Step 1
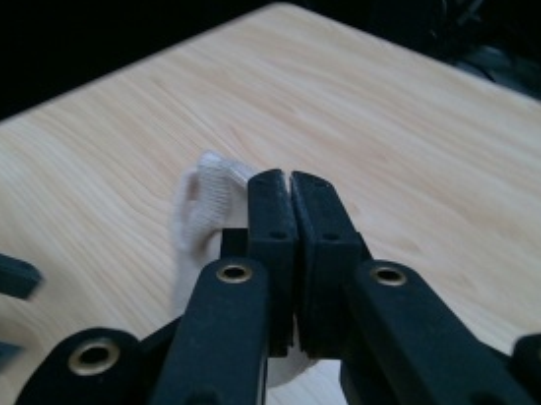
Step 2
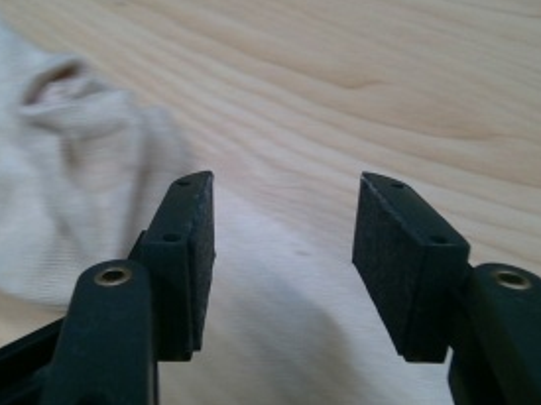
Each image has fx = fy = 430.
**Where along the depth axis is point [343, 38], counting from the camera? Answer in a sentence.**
Point [343, 38] lies at roughly 20.1 centimetres from the camera.

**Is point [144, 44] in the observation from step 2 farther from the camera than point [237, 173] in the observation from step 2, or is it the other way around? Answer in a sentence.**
Of point [144, 44] in the observation from step 2 and point [237, 173] in the observation from step 2, the camera is farther from point [144, 44] in the observation from step 2.

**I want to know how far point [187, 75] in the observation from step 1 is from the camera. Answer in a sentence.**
Point [187, 75] in the observation from step 1 is at a depth of 43.6 centimetres.

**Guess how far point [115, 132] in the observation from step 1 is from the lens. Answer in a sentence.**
Along the camera's viewing axis, point [115, 132] in the observation from step 1 is 37.2 centimetres out.

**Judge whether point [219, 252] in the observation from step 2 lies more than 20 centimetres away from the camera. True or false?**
False.

